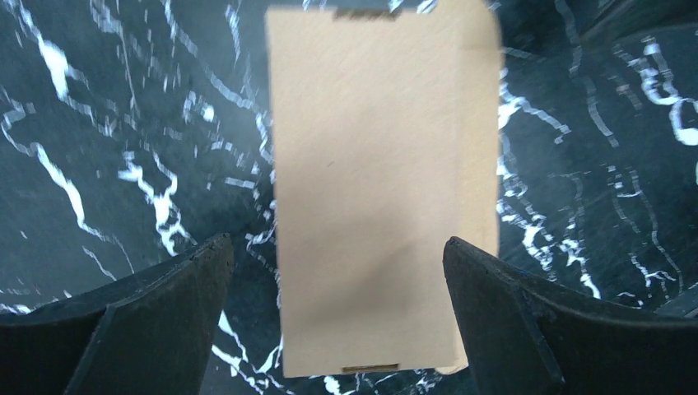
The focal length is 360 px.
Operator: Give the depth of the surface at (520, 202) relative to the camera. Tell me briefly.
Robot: 24.1 cm from the camera.
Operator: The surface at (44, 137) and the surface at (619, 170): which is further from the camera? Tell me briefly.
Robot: The surface at (619, 170) is the more distant one.
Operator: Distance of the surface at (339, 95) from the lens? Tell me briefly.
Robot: Close to 16.6 cm.
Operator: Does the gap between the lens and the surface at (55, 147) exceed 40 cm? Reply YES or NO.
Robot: NO.
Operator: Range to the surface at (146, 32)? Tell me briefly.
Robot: Depth: 20.0 cm.
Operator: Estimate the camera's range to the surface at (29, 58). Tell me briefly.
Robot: Somewhere near 19.5 cm.
